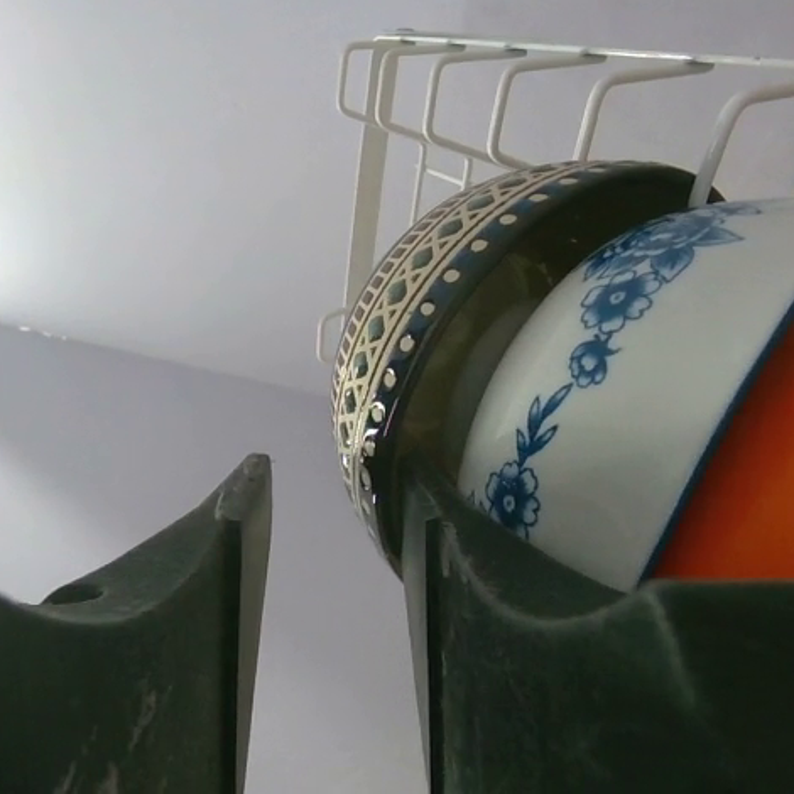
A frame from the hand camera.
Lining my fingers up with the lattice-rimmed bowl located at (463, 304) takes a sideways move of 0.024 m right.
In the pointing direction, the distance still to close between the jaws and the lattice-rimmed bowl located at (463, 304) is 0.008 m.
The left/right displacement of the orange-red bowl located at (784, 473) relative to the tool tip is 0.055 m right.
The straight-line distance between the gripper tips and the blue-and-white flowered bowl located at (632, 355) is 0.073 m.
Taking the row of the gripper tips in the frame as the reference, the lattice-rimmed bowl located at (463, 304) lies above it.
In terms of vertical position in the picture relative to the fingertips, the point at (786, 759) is further down.
